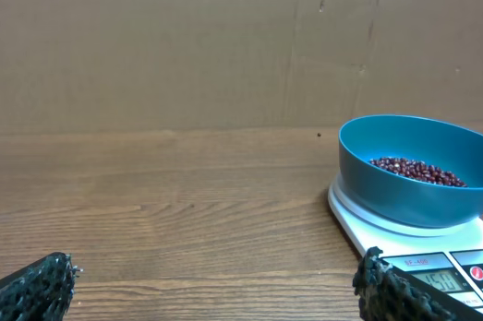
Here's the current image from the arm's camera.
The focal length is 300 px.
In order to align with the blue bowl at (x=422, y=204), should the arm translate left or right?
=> Confirmed: right.
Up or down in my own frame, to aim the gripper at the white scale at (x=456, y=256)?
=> It's down.
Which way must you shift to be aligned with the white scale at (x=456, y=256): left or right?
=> The answer is right.
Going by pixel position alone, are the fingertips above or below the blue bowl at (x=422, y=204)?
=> The fingertips appear below the blue bowl at (x=422, y=204) in the 2D image.
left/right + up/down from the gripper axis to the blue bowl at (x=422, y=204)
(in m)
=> It's 0.186 m right and 0.081 m down.
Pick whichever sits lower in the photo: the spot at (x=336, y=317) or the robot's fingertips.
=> In the photo, the spot at (x=336, y=317) appears lower than the robot's fingertips.
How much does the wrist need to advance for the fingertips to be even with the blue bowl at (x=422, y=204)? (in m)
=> Approximately 0.158 m.
